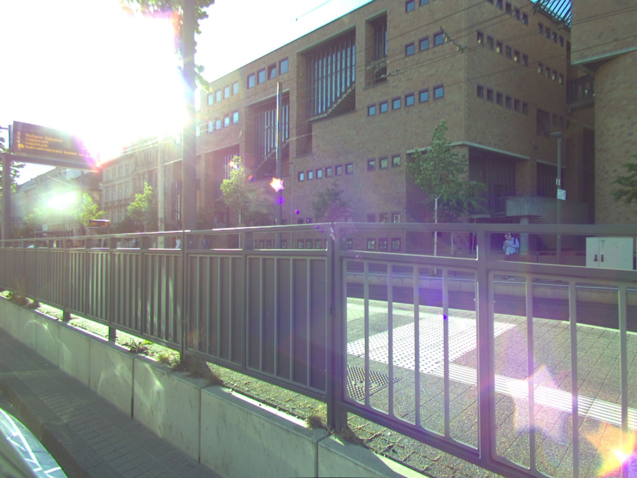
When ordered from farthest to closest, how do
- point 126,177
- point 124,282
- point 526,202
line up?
point 126,177, point 526,202, point 124,282

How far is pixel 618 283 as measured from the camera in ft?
36.4

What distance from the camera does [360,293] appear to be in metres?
11.8

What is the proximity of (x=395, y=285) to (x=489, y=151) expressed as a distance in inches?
803

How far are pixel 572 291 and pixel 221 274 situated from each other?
15175mm

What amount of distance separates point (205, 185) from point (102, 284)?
48.7 m

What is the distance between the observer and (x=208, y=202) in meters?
50.8

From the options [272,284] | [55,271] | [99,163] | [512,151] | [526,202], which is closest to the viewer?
[55,271]

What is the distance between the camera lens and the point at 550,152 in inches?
1321

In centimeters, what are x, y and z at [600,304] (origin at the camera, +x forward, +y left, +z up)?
(901, -659, -148)

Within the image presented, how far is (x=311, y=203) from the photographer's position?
37.2 m

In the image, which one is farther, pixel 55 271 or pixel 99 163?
pixel 99 163

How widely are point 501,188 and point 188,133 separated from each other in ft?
107

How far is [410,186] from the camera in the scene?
30.6m

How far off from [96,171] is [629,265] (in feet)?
46.7

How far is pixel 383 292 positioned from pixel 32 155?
358 inches

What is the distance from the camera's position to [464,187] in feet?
90.1

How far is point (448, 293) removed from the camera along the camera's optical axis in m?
11.4

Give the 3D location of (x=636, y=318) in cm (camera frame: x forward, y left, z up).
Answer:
(717, -594, -145)

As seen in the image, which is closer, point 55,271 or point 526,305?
point 55,271

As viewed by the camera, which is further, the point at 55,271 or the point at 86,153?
the point at 86,153

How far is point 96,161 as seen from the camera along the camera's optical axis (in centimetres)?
946

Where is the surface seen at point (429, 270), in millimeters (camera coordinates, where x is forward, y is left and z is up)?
(15480, -4383, -1195)
